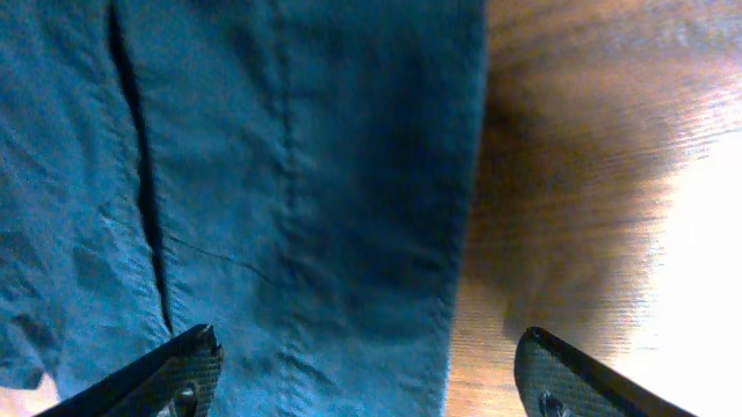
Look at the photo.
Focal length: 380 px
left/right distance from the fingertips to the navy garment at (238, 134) 0.043 m left
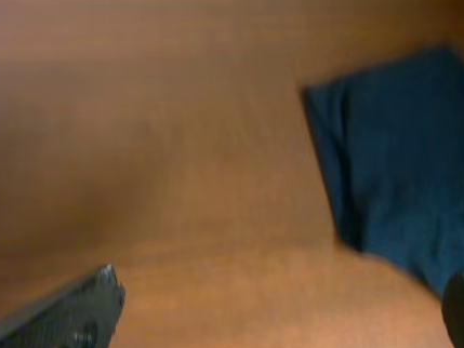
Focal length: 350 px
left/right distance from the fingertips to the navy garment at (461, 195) 0.196 m right
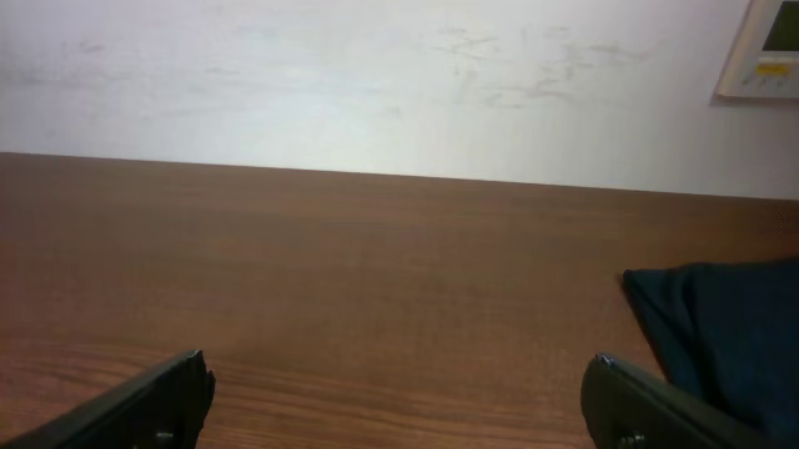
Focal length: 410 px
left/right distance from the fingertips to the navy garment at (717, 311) 0.276 m right
